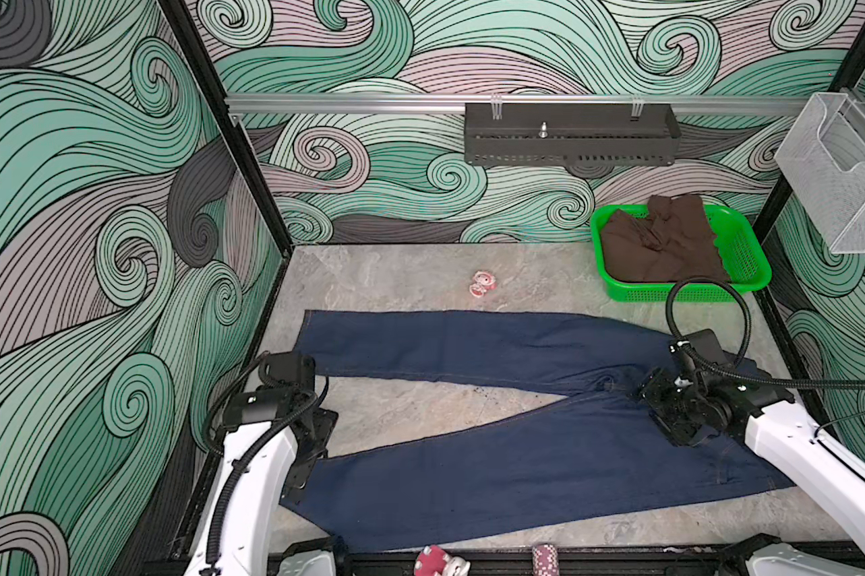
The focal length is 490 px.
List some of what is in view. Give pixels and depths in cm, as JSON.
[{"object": "pink dotted cylinder block", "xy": [546, 562], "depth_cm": 74.7}, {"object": "small pink white toy", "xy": [483, 281], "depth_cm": 113.1}]
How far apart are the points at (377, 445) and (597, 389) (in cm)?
43.4
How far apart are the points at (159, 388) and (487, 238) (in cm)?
76.6
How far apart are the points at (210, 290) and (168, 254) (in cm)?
14.4
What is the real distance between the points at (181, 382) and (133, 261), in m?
0.241
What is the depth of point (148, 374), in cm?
79.7
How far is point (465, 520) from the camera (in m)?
0.811
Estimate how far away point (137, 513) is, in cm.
76.6
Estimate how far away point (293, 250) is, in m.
1.248
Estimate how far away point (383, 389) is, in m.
0.990
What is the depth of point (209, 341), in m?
0.962
